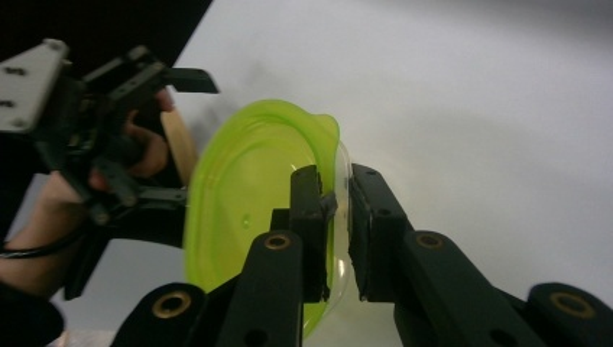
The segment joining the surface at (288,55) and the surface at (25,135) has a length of one hundred ninety-three millimetres.
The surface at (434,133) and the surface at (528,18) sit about sixty-six millimetres from each other.
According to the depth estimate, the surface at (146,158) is two hundred eighty-two millimetres from the camera.
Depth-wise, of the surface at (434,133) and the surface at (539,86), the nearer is the surface at (539,86).
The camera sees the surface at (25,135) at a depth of one hundred ninety-nine millimetres.
